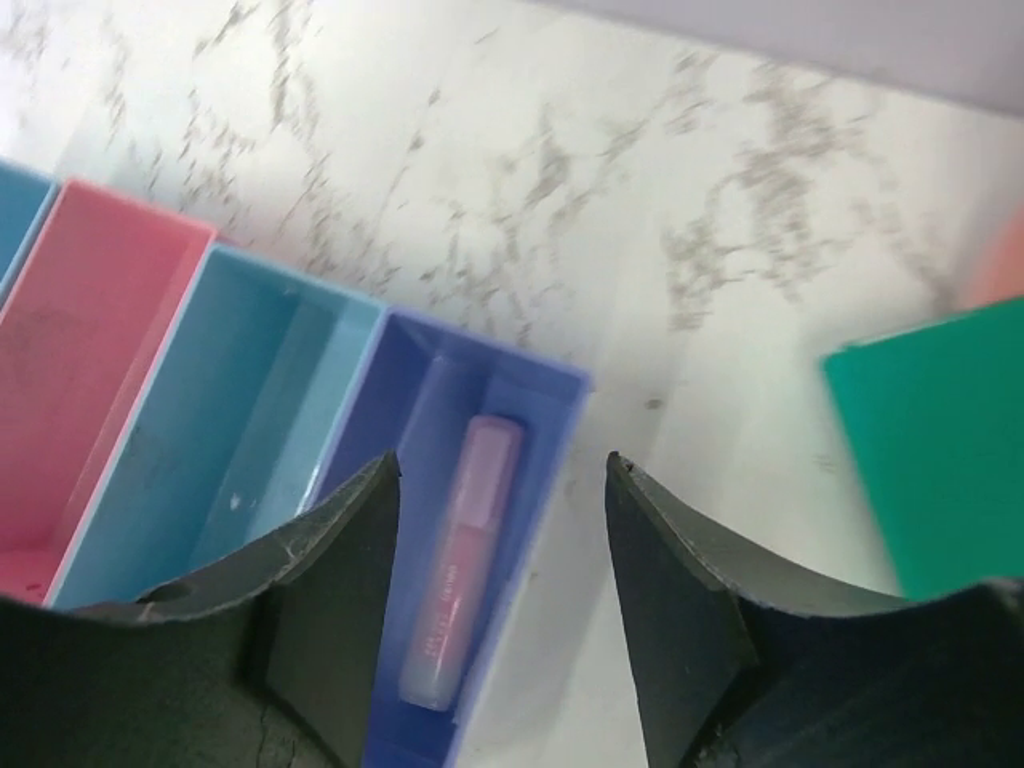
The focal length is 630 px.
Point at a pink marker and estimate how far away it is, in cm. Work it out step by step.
Pixel: (436, 663)
Opposite edges: (423, 707), (501, 418)
Apparent size = sqrt((501 - 423)**2 + (707 - 418)**2) = 299 px
Real size ~ 11.8 cm
Distance = focal length * real size / apparent size = 630 * 11.8 / 299 = 24.9 cm
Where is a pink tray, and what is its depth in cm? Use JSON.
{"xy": [98, 295], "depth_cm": 27.3}
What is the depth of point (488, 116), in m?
0.304
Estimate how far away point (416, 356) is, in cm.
25.7
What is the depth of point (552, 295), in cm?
28.3
